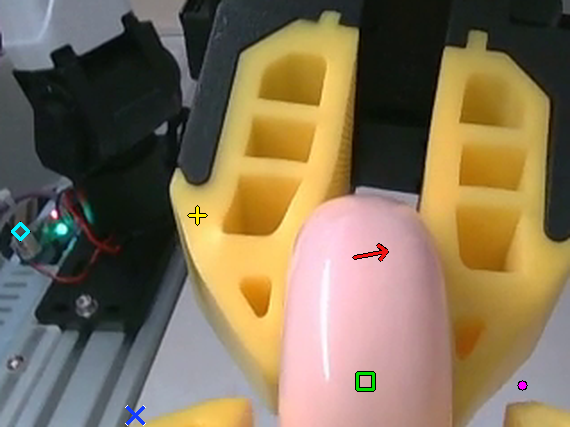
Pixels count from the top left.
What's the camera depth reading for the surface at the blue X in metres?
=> 0.402 m
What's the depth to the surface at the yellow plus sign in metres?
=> 0.113 m
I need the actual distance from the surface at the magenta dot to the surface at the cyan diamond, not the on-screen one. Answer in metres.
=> 0.349 m
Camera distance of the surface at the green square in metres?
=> 0.078 m
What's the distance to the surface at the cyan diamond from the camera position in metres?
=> 0.509 m
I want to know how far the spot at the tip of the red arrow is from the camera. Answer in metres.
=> 0.084 m
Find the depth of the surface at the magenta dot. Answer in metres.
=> 0.368 m
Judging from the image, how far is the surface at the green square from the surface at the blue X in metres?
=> 0.349 m
